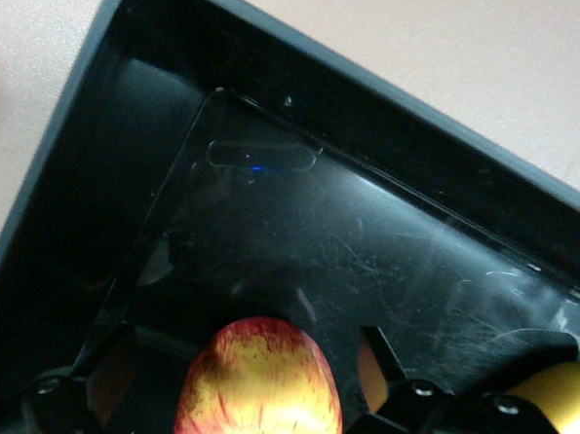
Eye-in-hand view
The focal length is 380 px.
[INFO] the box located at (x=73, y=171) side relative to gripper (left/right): left
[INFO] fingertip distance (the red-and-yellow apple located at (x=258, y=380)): 3.4 cm
